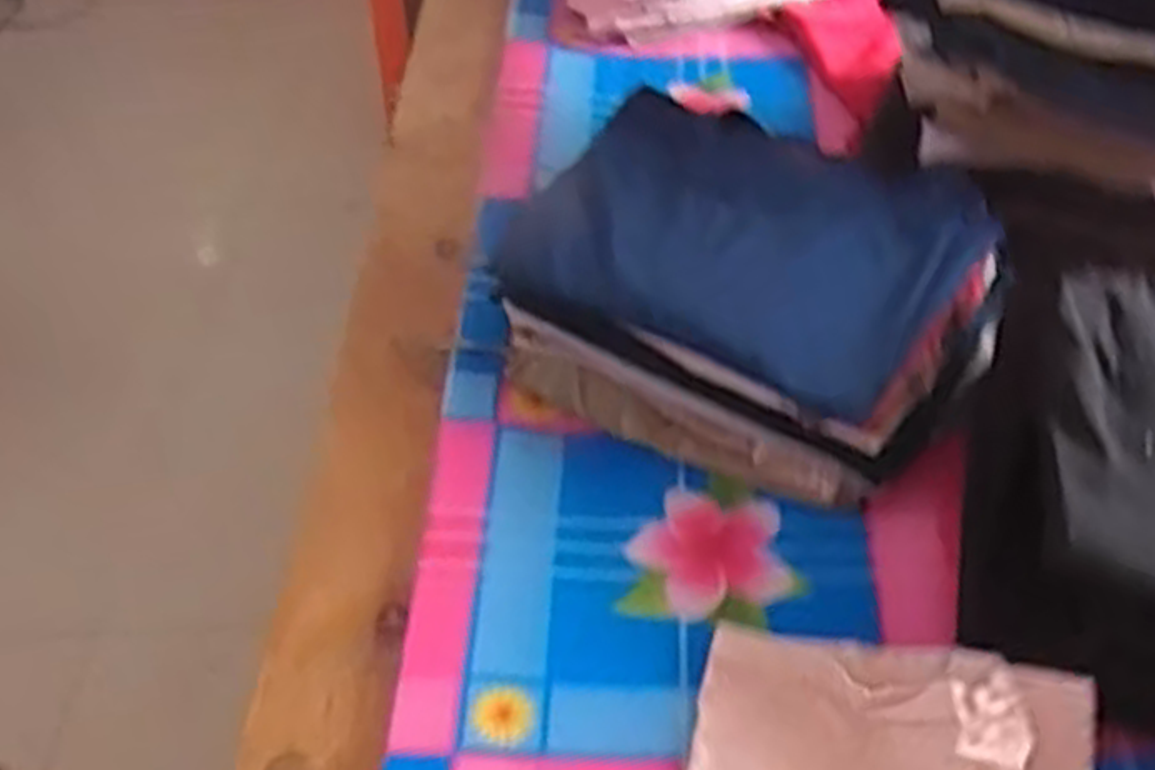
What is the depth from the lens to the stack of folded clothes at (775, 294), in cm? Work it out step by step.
Opposite edges: (496, 233), (982, 369)
Physical size across the view ≈ 35.8 cm
Apparent size = √((982 − 496)² + (369 − 233)²) = 505 px
Focal length ≈ 1290 px
Depth = focal length × physical size / apparent size = 1290 × 35.8 / 505 = 91.4 cm
